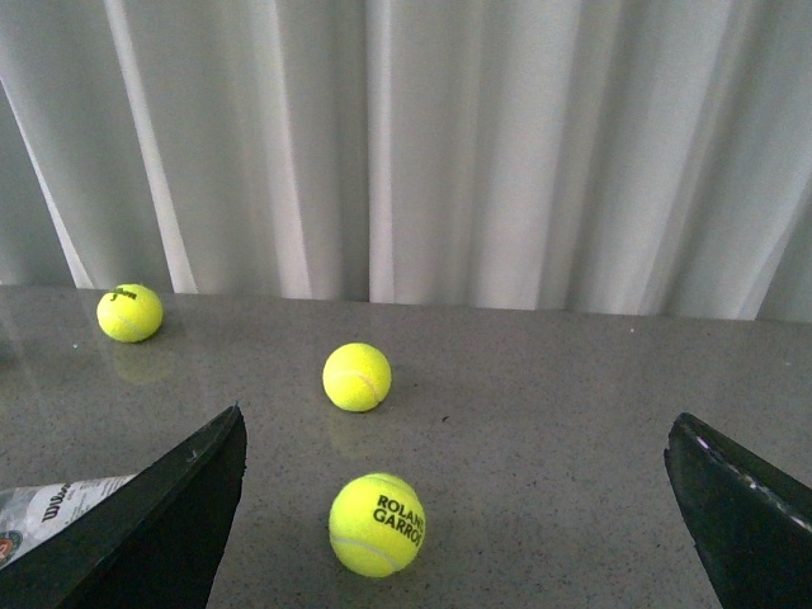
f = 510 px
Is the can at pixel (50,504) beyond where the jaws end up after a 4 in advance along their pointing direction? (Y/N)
Y.
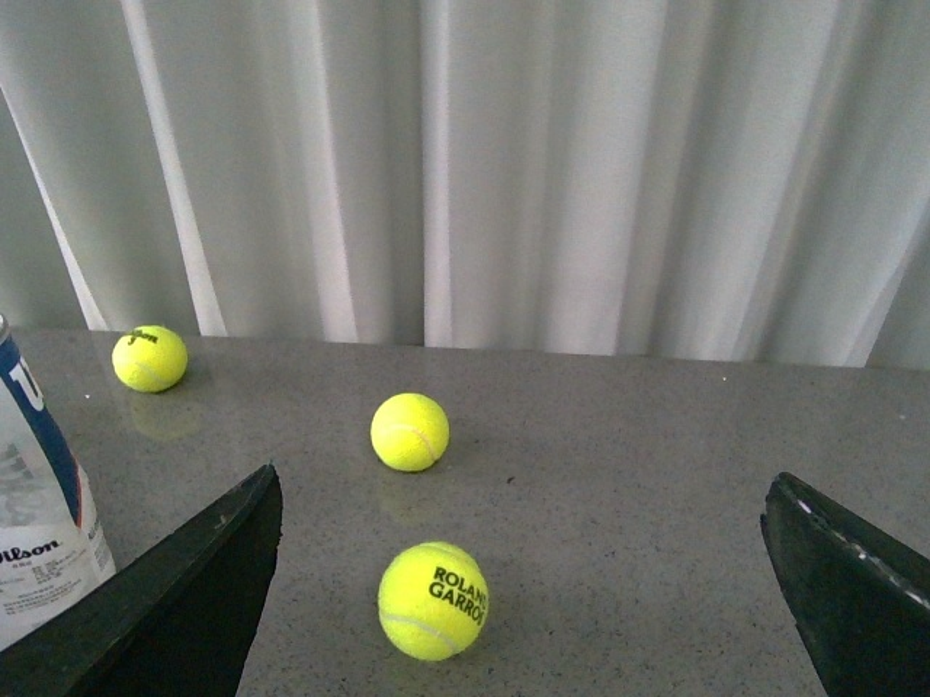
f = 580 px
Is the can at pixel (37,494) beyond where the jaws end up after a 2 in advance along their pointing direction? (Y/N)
Y.
